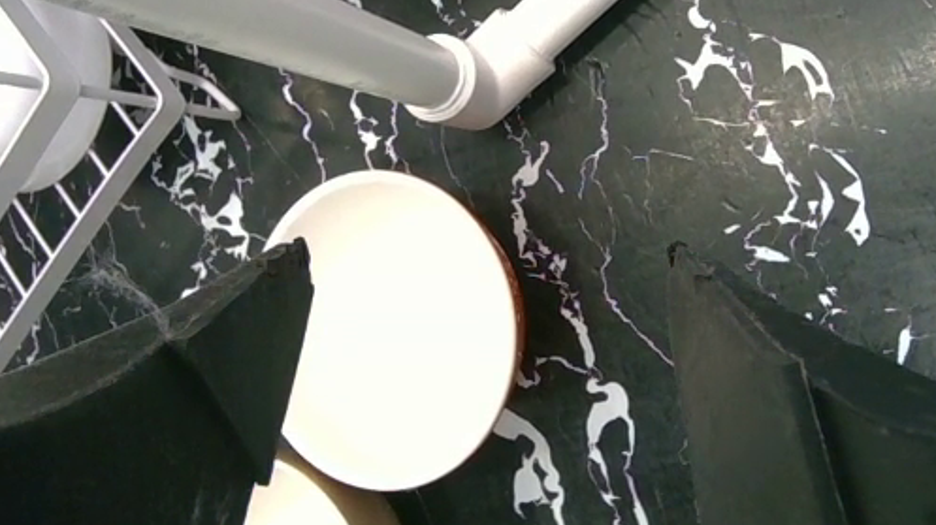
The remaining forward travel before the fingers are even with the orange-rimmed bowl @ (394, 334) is 0.082 metres.
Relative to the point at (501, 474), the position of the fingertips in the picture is higher.
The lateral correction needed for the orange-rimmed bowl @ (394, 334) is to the left.
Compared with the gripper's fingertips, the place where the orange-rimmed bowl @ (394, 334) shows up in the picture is lower.
